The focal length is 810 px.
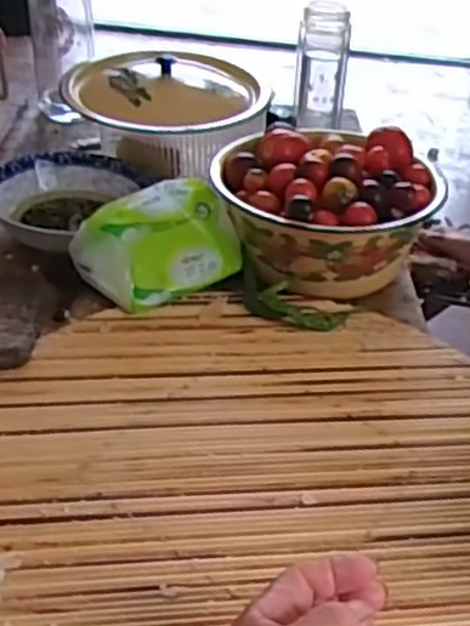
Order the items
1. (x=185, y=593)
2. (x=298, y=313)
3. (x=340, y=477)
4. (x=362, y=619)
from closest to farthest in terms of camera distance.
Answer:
1. (x=362, y=619)
2. (x=185, y=593)
3. (x=340, y=477)
4. (x=298, y=313)

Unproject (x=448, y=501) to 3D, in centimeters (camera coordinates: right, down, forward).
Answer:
(15.8, 13.9, 57.6)

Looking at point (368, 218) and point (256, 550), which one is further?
point (368, 218)

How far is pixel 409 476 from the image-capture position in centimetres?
59.3

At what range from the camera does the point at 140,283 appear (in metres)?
0.776

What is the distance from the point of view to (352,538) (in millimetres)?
540

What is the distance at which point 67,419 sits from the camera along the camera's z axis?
2.128 ft

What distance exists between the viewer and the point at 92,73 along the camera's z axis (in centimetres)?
104.5

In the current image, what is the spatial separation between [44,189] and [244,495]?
1.704ft

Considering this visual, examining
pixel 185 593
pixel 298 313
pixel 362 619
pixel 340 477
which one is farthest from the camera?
pixel 298 313

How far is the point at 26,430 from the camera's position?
632 mm

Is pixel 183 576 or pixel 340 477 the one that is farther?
pixel 340 477

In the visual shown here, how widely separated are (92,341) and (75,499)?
0.191 m

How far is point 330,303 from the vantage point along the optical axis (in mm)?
784

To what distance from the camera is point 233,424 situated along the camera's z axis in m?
0.640

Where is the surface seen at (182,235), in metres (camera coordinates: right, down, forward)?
(-0.048, -0.072, 0.787)

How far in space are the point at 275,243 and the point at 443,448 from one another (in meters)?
0.265

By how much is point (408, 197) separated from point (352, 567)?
1.501 ft

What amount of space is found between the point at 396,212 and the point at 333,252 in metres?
0.076

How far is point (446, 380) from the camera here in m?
0.694

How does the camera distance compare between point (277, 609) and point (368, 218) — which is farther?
point (368, 218)

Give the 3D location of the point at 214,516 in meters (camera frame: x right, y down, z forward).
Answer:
(-0.014, 0.142, 0.555)

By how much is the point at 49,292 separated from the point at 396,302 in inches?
13.75
